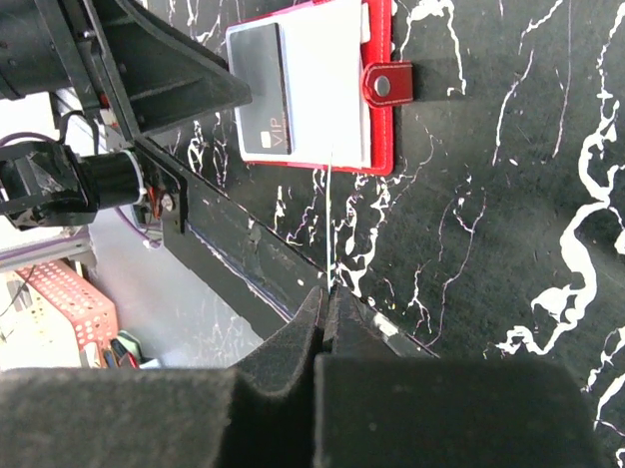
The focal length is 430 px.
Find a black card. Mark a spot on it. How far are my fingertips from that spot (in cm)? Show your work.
Where the fingertips would meet: pixel (329, 295), depth: about 14.9 cm
Black card: pixel (256, 64), depth: about 30.1 cm
Forward = object depth - fingertip depth = 30.1 - 14.9 = 15.2 cm
Right of the fingertips: about -5.9 cm
Down from the fingertips: about -14.3 cm
Total distance = sqrt(forward^2 + right^2 + down^2) = sqrt(15.2^2 + (-5.9)^2 + (-14.3)^2) = 21.7 cm
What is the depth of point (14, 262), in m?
0.728
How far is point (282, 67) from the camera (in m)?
0.286
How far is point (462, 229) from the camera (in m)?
0.241
